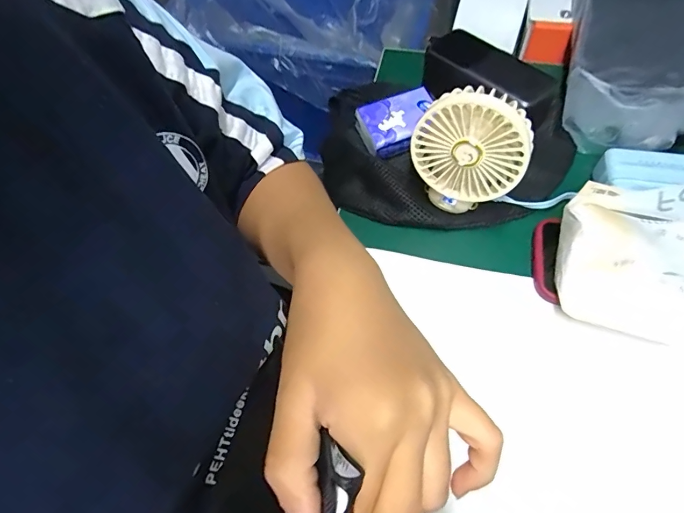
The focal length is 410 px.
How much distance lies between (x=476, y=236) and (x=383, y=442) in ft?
0.893

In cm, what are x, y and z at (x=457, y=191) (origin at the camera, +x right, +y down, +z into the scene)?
(9.8, -5.5, 35.4)

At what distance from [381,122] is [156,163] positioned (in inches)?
9.67

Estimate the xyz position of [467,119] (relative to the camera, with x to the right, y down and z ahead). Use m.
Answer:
(0.091, -0.100, 0.302)

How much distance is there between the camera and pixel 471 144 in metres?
0.313

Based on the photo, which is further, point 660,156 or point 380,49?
point 380,49

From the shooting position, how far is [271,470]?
5.75 inches

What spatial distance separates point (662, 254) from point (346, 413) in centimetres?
26.7

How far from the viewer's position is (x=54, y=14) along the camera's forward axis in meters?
0.184

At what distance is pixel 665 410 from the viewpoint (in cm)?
32.2

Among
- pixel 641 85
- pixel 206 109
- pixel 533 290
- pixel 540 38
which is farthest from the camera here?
pixel 540 38

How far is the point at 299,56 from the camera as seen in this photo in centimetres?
78.9

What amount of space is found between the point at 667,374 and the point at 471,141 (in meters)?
0.232

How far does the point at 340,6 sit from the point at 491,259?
0.958 metres

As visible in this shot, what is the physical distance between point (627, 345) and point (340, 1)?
1.052 meters

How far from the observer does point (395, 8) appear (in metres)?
0.983

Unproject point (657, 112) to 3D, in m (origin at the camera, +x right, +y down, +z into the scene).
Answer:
(0.298, -0.136, 0.392)

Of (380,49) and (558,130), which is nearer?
(558,130)

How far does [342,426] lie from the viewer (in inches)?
5.65

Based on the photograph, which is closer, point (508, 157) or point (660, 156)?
point (508, 157)

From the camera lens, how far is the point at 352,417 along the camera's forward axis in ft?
0.468

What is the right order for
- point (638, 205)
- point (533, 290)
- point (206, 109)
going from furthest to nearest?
point (533, 290) → point (638, 205) → point (206, 109)

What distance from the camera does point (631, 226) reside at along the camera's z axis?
0.929ft
